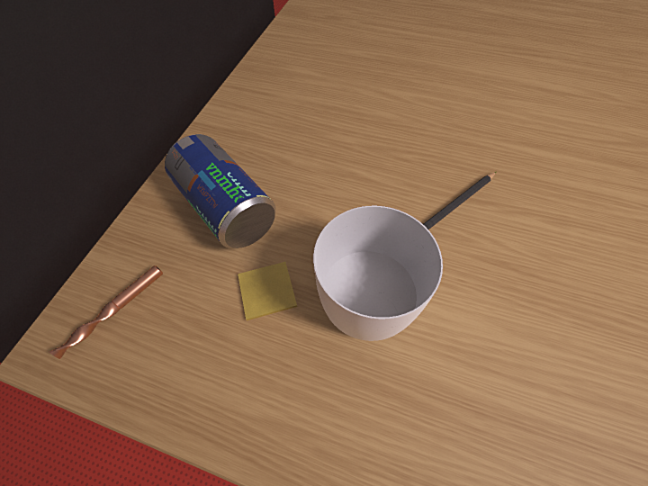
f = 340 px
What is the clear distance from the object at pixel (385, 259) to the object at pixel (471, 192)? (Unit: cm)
3.0 centimetres
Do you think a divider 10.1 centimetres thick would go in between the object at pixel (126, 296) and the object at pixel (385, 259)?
yep
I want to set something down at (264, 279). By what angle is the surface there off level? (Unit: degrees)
0°
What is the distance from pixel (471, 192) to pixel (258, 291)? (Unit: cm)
26.0 centimetres
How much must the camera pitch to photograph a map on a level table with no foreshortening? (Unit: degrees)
31°
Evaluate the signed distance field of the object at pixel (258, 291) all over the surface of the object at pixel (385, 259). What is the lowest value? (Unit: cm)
2.4 centimetres
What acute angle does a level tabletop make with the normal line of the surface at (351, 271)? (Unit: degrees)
90°
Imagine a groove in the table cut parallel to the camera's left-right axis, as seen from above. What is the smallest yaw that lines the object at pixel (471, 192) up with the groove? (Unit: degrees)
39°
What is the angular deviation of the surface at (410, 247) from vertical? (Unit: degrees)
3°
